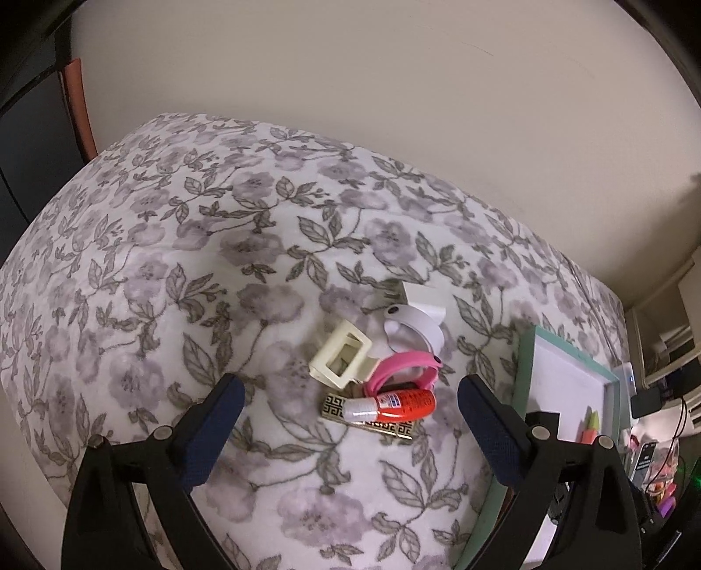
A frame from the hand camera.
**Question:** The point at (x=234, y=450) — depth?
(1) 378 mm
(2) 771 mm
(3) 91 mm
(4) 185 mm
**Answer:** (4)

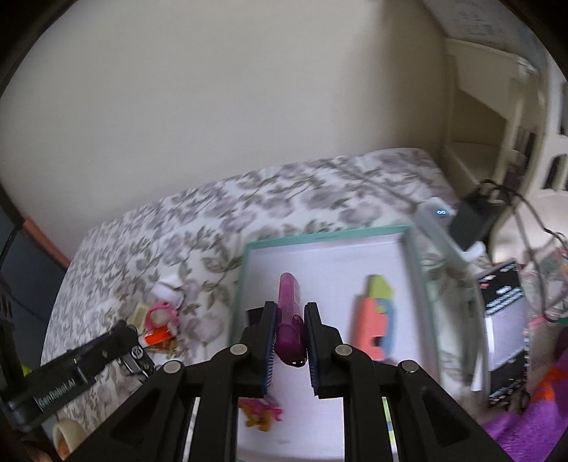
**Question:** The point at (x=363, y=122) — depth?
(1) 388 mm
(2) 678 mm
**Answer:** (1)

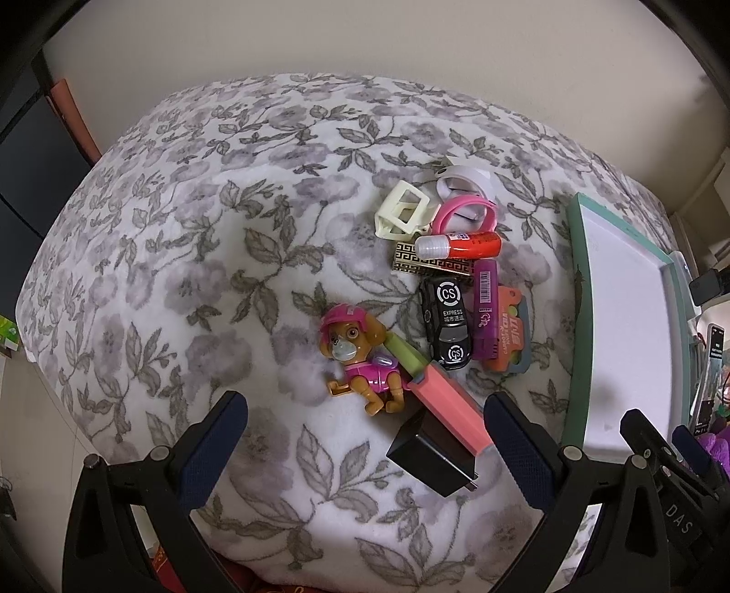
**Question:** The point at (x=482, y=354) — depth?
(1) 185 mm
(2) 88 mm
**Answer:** (1)

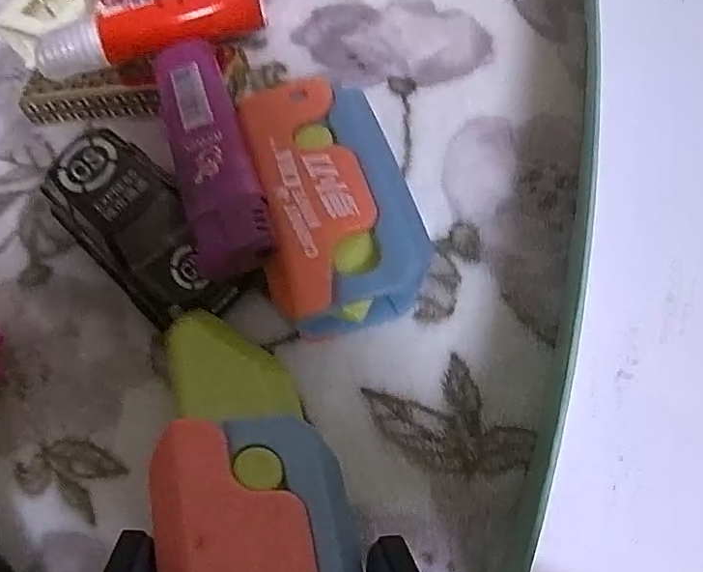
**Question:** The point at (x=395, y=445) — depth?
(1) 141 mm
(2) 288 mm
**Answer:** (1)

